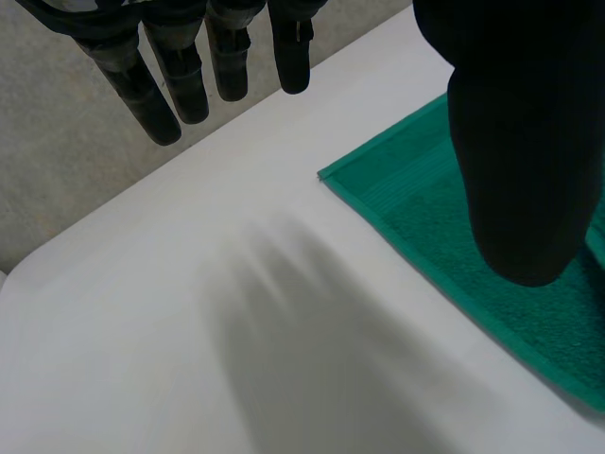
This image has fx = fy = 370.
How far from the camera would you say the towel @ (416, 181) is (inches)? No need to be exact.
Roughly 11 inches.
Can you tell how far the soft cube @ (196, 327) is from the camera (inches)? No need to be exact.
The camera can't see the soft cube from here.
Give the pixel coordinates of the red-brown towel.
No red-brown towel in view, so I can't say.
